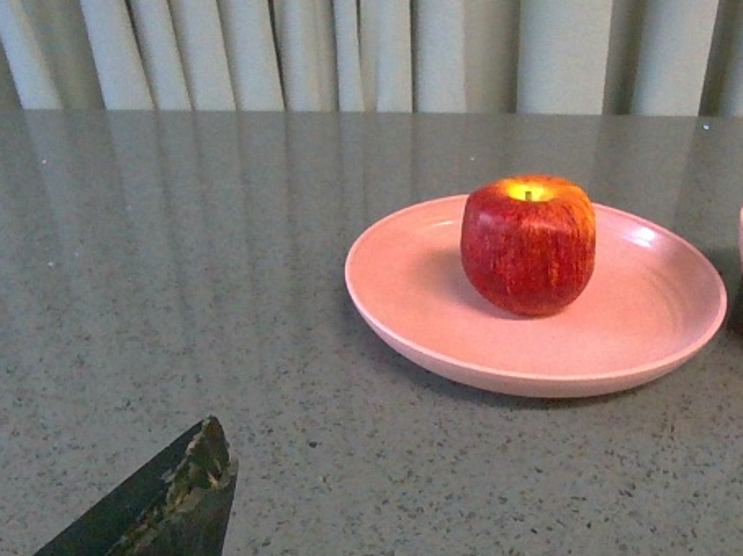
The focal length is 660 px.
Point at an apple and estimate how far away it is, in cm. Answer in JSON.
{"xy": [527, 226], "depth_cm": 30.8}
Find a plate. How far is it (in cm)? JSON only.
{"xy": [652, 304], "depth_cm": 35.2}
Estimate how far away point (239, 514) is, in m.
0.23
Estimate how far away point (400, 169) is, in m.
0.56
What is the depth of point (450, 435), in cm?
27.1
